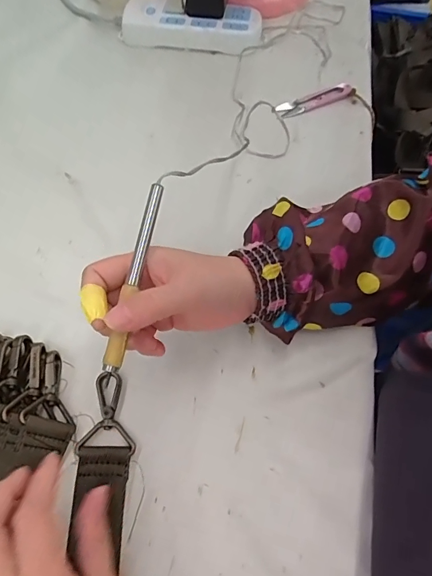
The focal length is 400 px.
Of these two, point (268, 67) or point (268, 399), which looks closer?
point (268, 399)

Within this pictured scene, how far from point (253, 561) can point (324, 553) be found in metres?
0.05

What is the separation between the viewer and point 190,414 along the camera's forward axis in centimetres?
30.7

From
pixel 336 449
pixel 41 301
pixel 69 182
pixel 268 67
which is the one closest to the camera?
pixel 336 449

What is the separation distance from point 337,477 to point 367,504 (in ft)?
0.08

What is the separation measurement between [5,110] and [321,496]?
1.683 feet

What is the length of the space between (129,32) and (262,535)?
59.4 centimetres

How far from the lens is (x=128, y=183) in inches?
17.50

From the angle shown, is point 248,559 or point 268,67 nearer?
point 248,559

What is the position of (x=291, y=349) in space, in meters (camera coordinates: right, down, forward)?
(0.063, 0.051, 0.334)

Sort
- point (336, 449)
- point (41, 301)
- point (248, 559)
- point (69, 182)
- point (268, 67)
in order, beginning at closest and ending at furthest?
point (248, 559), point (336, 449), point (41, 301), point (69, 182), point (268, 67)

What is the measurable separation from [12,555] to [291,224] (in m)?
0.26

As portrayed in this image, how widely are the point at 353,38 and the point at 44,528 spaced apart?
63.1cm

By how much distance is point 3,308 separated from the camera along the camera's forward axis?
34.7 cm

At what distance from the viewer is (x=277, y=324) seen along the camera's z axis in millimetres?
317

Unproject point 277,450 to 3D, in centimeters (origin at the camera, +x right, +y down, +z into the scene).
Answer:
(4.5, 12.1, 29.6)

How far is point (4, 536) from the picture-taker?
0.674 ft

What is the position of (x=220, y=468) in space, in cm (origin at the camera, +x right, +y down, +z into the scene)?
(0.3, 13.0, 28.7)

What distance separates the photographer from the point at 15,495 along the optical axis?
225 millimetres

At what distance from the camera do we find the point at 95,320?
23.9cm

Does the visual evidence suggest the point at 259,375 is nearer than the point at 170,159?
Yes

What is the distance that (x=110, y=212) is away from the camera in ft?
1.36

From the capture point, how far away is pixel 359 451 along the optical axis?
0.978 ft
